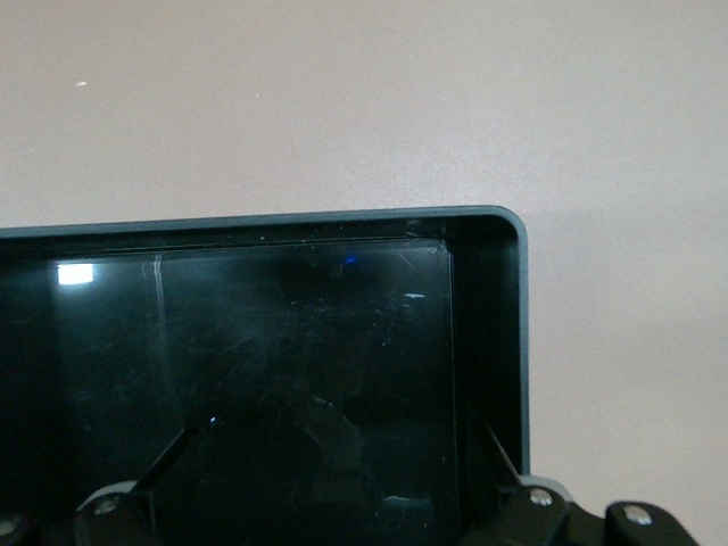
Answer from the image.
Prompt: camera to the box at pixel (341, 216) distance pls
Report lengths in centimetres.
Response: I'd say 16.3 centimetres.

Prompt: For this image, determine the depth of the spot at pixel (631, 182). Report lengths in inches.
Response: That's 10.5 inches.

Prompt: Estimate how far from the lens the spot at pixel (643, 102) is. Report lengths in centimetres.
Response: The spot at pixel (643, 102) sits about 26.3 centimetres away.

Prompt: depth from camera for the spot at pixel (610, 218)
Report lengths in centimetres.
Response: Somewhere near 26.9 centimetres.

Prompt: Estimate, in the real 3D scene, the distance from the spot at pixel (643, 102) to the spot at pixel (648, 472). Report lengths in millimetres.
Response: 233 millimetres or so.

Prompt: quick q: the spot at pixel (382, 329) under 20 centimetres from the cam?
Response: No.

